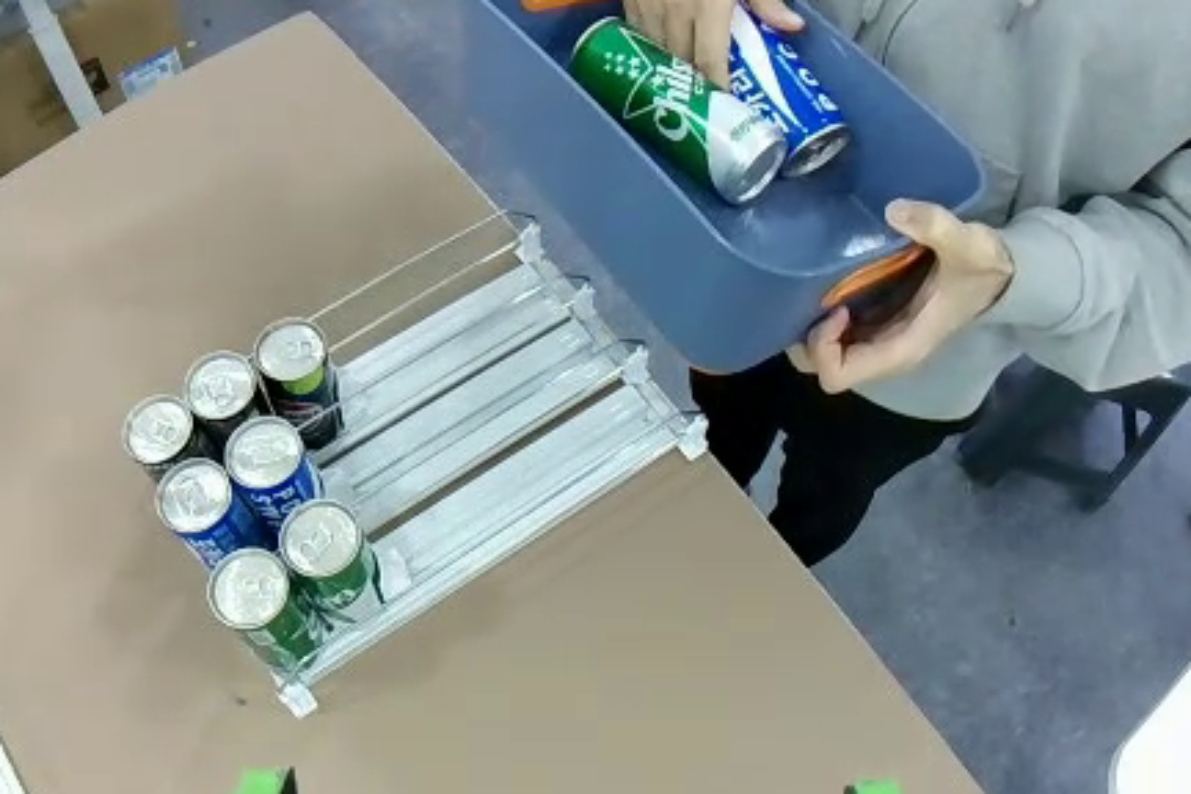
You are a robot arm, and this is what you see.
[INFO] farther one between the dark can at pixel column 299, row 376 and the blue-and-white can at pixel column 770, row 78: dark can
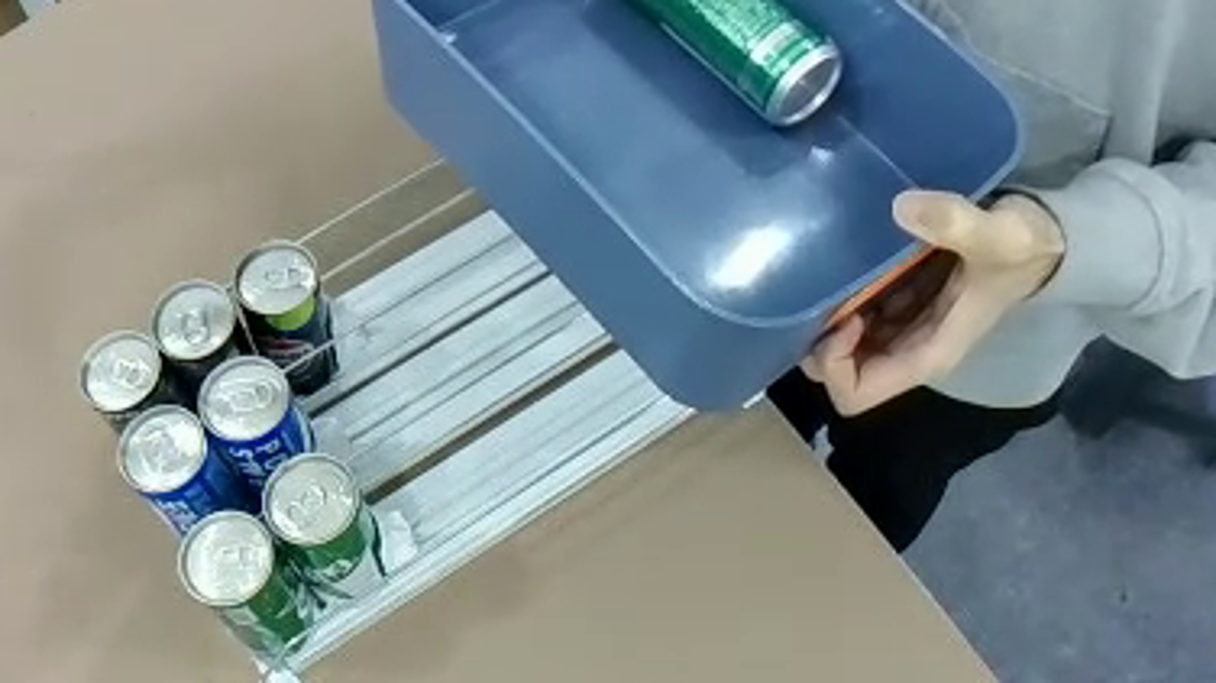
[INFO] farther one between the dark can at pixel column 286, row 309 and the blue bin: dark can
